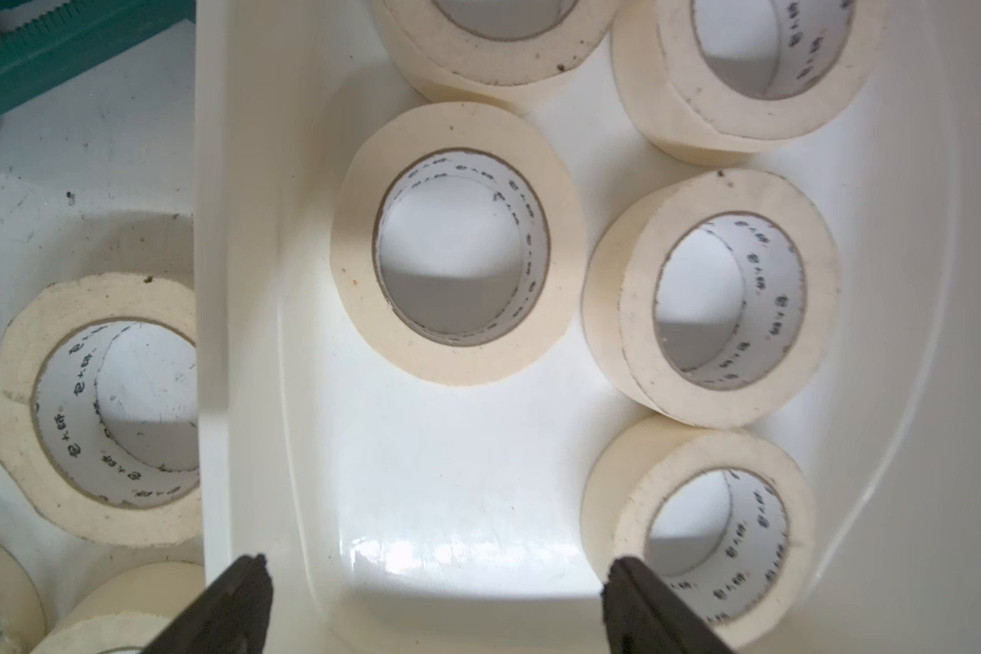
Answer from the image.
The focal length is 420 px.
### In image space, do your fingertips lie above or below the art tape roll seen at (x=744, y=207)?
below

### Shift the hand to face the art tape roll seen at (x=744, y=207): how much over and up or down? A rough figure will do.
right 142 mm, then up 51 mm

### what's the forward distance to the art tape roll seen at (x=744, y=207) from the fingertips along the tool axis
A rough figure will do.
139 mm

